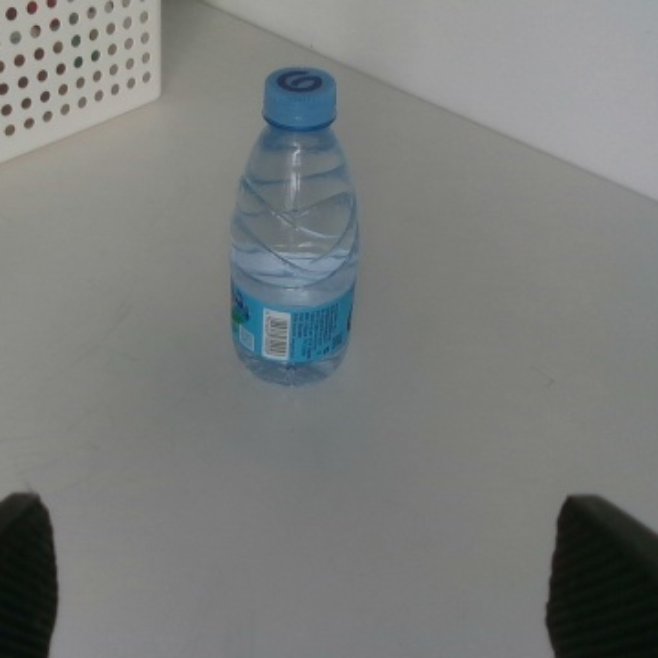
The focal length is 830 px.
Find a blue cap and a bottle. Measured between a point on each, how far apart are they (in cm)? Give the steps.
Blue cap: pixel (298, 88), depth ≈ 35.6 cm
Bottle: pixel (295, 218), depth ≈ 38.4 cm
Gap in the image plane ≈ 5.2 cm
Depth gap = 38.4 − 35.6 = 2.8 cm
Straight-line distance = √(gap in the image plane² + depth gap²) = √(5.2² + 2.8²) = 5.9 cm
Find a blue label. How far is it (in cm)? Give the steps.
Pixel: (291, 335)
Edges: (232, 323), (349, 325)
Span in the image = √((349 − 232)² + (325 − 323)²) = 117 px
True span ≈ 6.2 cm
Depth = focal length × true span ÷ span in the image = 830 × 6.2 ÷ 117 = 44.0 cm
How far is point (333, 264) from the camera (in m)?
0.401
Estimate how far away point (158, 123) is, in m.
0.658
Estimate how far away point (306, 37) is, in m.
0.777
